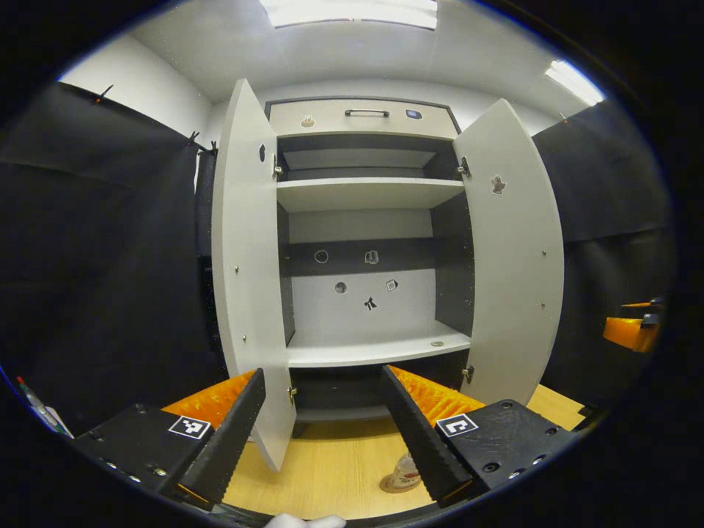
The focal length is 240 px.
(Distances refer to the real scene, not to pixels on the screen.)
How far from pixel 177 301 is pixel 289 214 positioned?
62.9cm

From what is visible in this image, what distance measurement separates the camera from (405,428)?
0.091m

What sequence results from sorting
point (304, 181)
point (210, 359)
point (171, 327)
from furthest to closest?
point (210, 359) > point (171, 327) > point (304, 181)

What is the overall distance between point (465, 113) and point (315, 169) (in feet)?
5.328

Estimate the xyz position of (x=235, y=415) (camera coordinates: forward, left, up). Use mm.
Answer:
(81, 54, -83)

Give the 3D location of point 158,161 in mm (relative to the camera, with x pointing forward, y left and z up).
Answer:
(632, 774, 490)

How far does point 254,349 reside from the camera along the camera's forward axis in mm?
276

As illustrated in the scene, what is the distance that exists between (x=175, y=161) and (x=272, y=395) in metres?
1.097

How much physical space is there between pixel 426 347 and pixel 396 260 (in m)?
0.334

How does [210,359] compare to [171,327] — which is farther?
[210,359]

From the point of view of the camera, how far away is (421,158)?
64.9 centimetres

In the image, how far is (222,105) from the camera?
4.327ft

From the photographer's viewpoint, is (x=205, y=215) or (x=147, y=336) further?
(x=205, y=215)

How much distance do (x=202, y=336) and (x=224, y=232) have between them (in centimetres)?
96.9

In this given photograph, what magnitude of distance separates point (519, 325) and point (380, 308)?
46.6cm

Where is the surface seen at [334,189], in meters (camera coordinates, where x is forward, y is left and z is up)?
(0.511, 0.038, 0.191)

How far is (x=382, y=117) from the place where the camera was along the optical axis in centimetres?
48.1

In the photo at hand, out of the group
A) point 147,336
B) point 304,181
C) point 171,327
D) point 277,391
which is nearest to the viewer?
point 277,391

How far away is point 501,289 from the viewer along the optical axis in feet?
1.384

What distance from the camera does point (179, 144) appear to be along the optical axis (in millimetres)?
742

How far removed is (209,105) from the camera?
1273 mm

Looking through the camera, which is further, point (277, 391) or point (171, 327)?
point (171, 327)

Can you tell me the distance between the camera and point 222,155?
0.706ft
